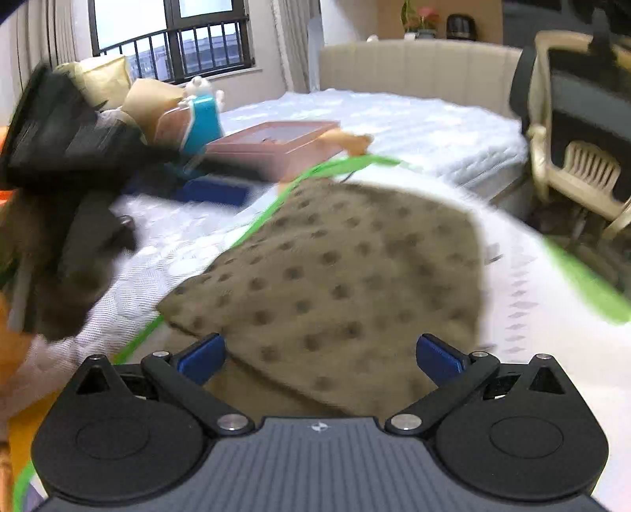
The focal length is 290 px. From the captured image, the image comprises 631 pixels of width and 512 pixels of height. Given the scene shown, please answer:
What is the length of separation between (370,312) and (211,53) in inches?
105.03

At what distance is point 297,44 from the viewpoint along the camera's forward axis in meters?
2.036

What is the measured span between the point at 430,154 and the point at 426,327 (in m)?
0.471

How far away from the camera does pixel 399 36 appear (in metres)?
1.523

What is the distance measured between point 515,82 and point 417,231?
870 mm

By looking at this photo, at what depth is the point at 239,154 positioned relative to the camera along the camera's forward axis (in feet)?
1.556

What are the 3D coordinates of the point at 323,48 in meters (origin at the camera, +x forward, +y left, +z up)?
(1.568, -0.017, 1.468)

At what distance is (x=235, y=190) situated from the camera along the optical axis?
0.136 metres

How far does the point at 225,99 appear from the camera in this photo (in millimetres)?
2107

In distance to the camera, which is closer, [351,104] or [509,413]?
[509,413]

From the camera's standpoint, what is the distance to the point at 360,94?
1.380m

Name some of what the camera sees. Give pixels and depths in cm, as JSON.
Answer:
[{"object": "pink box", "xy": [276, 146], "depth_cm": 43.5}, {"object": "garment", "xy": [335, 284], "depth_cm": 18.2}]

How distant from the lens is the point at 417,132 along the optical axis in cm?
67.4

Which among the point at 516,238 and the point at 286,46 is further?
the point at 286,46

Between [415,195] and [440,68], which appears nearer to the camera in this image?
[415,195]

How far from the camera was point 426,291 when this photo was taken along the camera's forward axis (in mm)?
188

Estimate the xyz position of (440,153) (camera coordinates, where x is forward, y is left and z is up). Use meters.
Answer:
(0.534, -0.243, 0.233)

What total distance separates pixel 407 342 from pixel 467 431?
12.3cm
